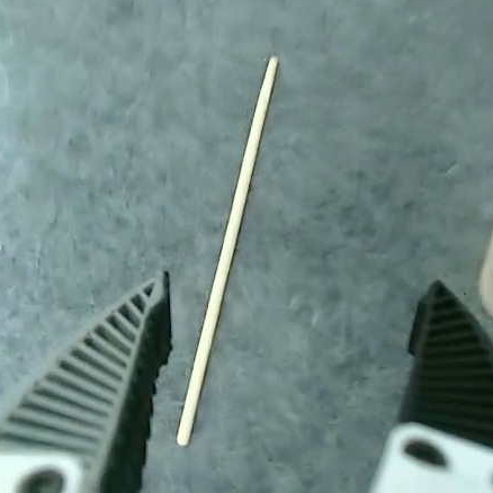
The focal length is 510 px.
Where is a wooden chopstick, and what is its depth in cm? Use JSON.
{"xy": [226, 251], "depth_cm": 23.7}
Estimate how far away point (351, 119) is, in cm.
24.1
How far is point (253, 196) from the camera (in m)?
0.24
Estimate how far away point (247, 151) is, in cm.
23.6
